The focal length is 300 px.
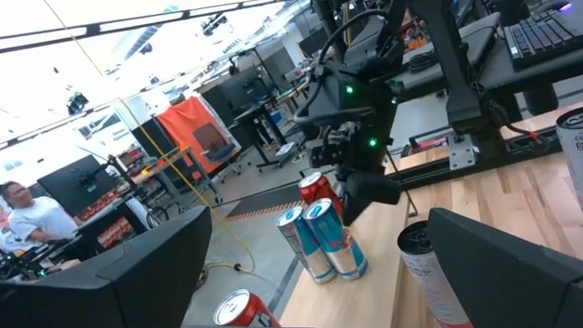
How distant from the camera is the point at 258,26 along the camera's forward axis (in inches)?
216.41

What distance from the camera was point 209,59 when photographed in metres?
5.511

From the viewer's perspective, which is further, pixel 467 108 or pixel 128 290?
pixel 467 108

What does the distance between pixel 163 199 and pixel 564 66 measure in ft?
14.915

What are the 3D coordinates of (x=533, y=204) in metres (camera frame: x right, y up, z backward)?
(0.398, -0.067, -0.486)

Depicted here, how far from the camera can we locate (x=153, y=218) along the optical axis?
3.388 meters

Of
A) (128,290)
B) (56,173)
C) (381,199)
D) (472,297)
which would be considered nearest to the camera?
(128,290)

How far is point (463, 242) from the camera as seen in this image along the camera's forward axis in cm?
8.6

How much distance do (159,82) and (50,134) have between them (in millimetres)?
1817

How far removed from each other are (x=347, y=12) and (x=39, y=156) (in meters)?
5.143

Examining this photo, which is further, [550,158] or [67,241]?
[67,241]

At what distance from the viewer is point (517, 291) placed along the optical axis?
0.226 feet

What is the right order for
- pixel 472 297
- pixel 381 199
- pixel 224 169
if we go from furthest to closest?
pixel 224 169, pixel 381 199, pixel 472 297

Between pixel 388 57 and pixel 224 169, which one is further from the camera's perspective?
pixel 224 169

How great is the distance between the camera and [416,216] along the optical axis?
0.615 metres

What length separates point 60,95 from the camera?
4609mm

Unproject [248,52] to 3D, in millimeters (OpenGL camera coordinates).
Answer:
(-774, 1998, -5404)

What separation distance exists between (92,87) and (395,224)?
5.635 m

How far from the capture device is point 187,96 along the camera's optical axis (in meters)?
5.535

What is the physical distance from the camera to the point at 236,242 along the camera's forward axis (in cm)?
319.6

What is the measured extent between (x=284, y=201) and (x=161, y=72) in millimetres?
3524

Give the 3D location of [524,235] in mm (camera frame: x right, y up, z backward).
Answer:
(353, -108, -446)

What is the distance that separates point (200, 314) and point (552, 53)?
2593 mm
